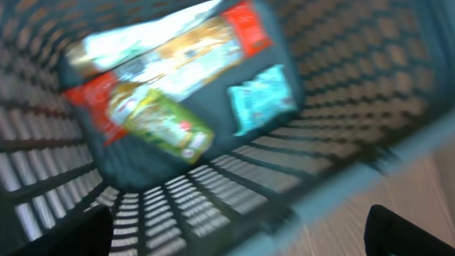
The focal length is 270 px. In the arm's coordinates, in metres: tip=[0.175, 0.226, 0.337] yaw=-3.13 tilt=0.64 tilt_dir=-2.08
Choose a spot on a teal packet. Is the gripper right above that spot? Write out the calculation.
Teal packet: pixel (262, 99)
Going straight down, the gripper lands at: (158, 167)
Offset right in the image ~ 0.157 m
Offset up in the image ~ 0.108 m
Image right, in the arm's axes = (cos(yaw), sin(yaw)) = (cos(-3.13), sin(-3.13)) = (-1.000, -0.012)
Image up, in the arm's axes = (-sin(yaw), cos(yaw)) = (0.012, -1.000)
Move = offset right * image right + offset up * image up = 0.157 * (-1.000, -0.012) + 0.108 * (0.012, -1.000) = (-0.156, -0.110) m
Target = tip + move = (0.175, 0.226) + (-0.156, -0.110) = (0.019, 0.116) m
Distance to move = sqrt((-0.156)**2 + (-0.110)**2) = 0.191 m
Lined up (within 0.02 m)? 0.191 >= 0.02, so no
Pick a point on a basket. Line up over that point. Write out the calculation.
Basket: pixel (382, 47)
Going straight down, the gripper lands at: (158, 167)
Offset right in the image ~ 0.252 m
Offset up in the image ~ 0.155 m
Image right, in the arm's axes = (cos(yaw), sin(yaw)) = (cos(-3.13), sin(-3.13)) = (-1.000, -0.012)
Image up, in the arm's axes = (-sin(yaw), cos(yaw)) = (0.012, -1.000)
Move = offset right * image right + offset up * image up = 0.252 * (-1.000, -0.012) + 0.155 * (0.012, -1.000) = (-0.250, -0.158) m
Target = tip + move = (0.175, 0.226) + (-0.250, -0.158) = (-0.075, 0.068) m
Distance to move = sqrt((-0.250)**2 + (-0.158)**2) = 0.296 m
Already lined up (within 0.02 m)? 0.296 >= 0.02, so no
